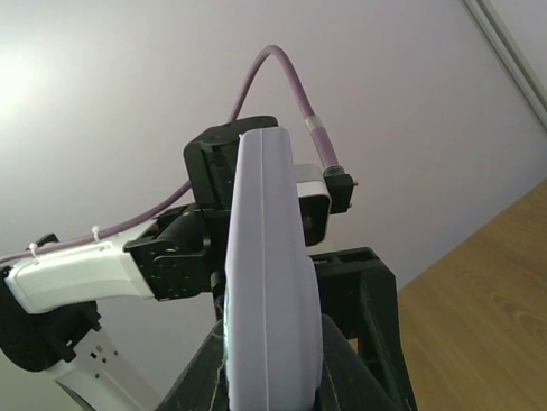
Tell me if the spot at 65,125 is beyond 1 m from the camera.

no

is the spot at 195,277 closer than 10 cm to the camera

no

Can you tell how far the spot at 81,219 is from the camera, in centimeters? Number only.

80.5

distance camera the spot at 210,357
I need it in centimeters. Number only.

7.6

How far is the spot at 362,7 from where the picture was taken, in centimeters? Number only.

75.1

